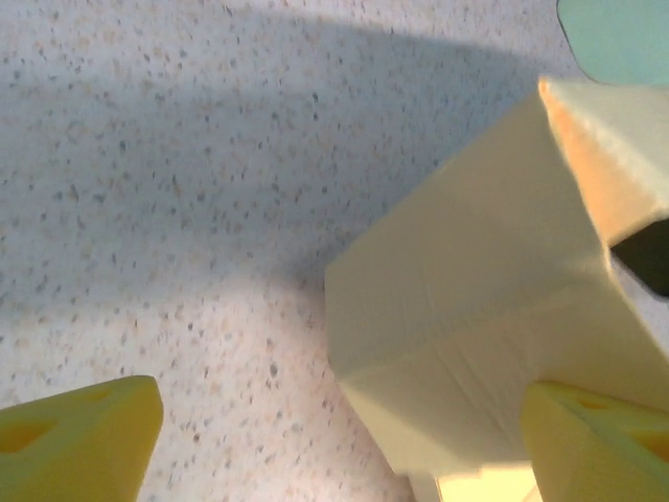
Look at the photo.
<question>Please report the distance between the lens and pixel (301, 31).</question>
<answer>About 22 cm.</answer>
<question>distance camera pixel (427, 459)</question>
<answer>About 13 cm.</answer>
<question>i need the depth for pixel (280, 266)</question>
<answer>About 19 cm.</answer>
